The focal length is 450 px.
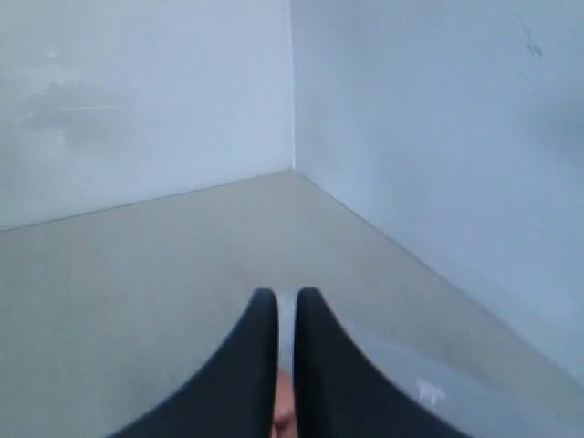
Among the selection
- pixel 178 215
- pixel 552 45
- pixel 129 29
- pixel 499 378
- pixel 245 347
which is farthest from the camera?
pixel 178 215

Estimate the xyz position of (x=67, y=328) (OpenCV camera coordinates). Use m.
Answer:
(-0.277, 0.160, 0.564)

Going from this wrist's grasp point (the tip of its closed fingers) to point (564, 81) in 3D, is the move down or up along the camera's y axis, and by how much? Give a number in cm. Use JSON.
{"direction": "up", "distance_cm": 14.6}

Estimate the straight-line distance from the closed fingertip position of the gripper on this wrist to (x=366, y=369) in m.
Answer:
0.043

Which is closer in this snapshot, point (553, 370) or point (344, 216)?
point (553, 370)

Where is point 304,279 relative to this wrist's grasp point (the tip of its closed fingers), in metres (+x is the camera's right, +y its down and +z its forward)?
(0.021, 0.085, 0.540)

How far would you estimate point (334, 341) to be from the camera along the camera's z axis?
0.089m

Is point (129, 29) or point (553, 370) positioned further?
point (129, 29)

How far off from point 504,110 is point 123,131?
59.7cm

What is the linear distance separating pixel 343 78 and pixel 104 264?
18.96 inches

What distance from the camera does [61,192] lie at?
79.3cm

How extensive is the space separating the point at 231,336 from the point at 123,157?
0.778m

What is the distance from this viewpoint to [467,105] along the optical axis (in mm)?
542

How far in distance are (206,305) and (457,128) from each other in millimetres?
397

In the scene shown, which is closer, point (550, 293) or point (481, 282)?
point (550, 293)

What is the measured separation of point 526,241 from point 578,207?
0.247 ft

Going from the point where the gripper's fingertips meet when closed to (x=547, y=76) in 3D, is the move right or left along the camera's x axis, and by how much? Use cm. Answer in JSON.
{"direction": "right", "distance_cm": 25.4}

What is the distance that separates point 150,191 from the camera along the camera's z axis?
865 mm

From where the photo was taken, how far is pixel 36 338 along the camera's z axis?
0.548 meters

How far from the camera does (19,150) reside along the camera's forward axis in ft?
2.390

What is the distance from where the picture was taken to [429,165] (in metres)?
0.622

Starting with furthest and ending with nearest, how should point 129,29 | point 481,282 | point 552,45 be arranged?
point 129,29 → point 481,282 → point 552,45

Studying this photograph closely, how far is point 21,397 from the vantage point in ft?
1.547

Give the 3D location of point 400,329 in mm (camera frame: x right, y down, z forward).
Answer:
(138, 164, 571)

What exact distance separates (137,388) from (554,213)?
479 mm

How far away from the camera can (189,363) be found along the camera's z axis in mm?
515

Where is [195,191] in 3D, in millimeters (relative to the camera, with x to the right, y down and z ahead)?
(-193, -18, 913)
